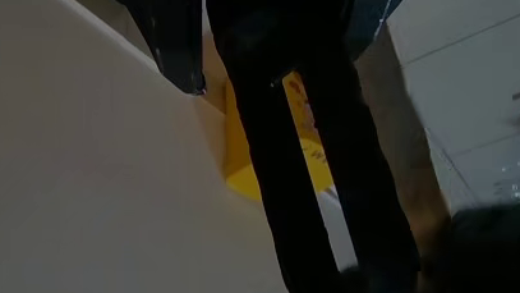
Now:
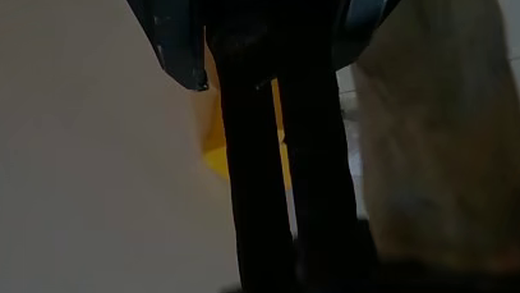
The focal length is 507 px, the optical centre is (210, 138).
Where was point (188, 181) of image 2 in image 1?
[217, 209]
